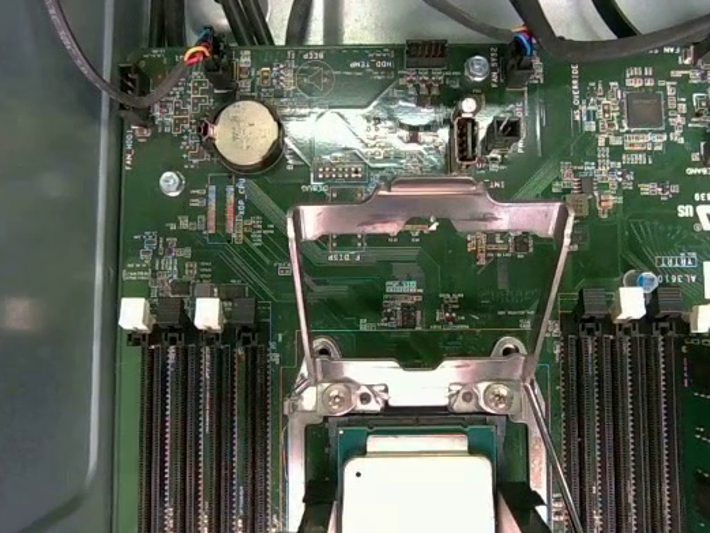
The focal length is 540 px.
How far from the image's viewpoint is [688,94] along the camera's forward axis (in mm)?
163

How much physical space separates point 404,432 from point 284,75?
11.4 centimetres

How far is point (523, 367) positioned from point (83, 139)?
0.14 metres

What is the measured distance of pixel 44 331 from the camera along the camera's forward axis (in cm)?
13.6

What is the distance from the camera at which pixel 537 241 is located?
0.16m

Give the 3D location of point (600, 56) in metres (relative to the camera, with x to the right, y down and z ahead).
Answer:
(0.073, -0.062, 0.157)

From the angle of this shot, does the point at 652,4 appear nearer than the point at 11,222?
No

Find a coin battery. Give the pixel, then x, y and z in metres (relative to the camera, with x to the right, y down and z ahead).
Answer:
[247, 135], at (-0.032, -0.039, 0.163)

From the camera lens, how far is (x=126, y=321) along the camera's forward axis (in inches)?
5.81

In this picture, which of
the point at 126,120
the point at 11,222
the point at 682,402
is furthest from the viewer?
the point at 126,120

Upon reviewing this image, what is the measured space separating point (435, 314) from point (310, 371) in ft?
0.13

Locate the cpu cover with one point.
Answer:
(425, 217)

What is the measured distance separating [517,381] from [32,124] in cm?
14.4

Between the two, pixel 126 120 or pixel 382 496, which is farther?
pixel 126 120

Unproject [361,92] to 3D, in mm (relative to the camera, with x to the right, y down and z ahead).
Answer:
(2, -54, 168)

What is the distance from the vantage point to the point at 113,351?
6.43 inches

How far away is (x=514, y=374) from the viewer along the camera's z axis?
15.5 cm

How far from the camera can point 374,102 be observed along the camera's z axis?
0.17 m

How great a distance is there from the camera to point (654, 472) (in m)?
0.15

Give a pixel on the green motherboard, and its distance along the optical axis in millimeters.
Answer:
(391,299), 162 millimeters
